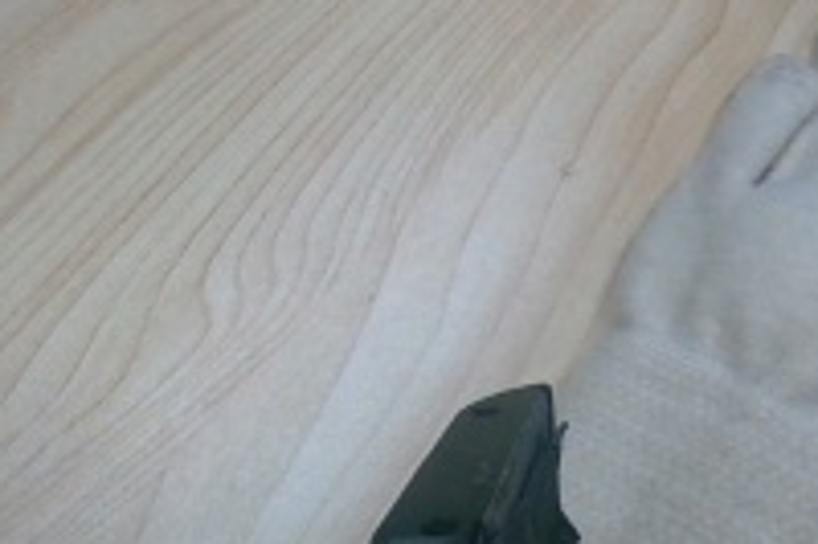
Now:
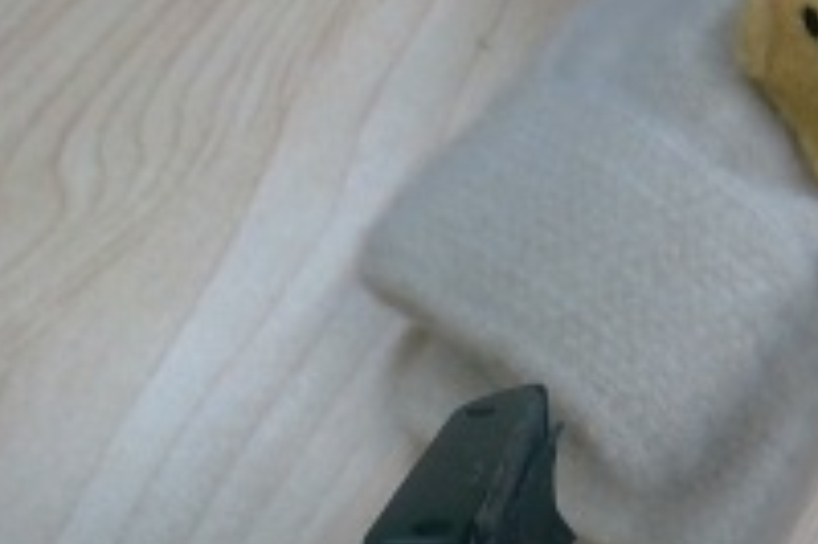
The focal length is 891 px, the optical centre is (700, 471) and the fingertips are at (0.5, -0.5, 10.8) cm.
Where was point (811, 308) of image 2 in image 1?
out of view
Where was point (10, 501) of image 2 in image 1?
out of view
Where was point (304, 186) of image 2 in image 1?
[413, 301]
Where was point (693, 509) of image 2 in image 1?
out of view
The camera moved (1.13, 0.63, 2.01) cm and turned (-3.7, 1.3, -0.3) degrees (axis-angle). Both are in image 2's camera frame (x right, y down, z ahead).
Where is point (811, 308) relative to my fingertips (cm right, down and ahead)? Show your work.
Match in image 1: out of view, so can't triangulate
Depth: about 18.1 cm
Right of the camera = (x - centre x) * depth / focal length = (811 - 700) * 18.1 / 891 = 2.3 cm
Down from the camera = (y - centre y) * depth / focal length = (308 - 471) * 18.1 / 891 = -3.3 cm
From the fingertips = (right, down, depth) - fingertips = (2.3, -3.3, 18.1) - (0.5, -0.5, 10.8) = (1.8, -2.8, 7.3) cm
Between the fingers? no
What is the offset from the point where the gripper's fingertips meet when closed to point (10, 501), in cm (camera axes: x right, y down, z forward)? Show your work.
Match in image 1: out of view, so can't triangulate
Depth: about 15.9 cm
Right of the camera: about -12.5 cm
Down from the camera: about 0.5 cm
From the fingertips = (right, down, depth) - fingertips = (-12.5, 0.5, 15.9) - (0.5, -0.5, 10.8) = (-13.0, 1.0, 5.1) cm
Between the fingers? no
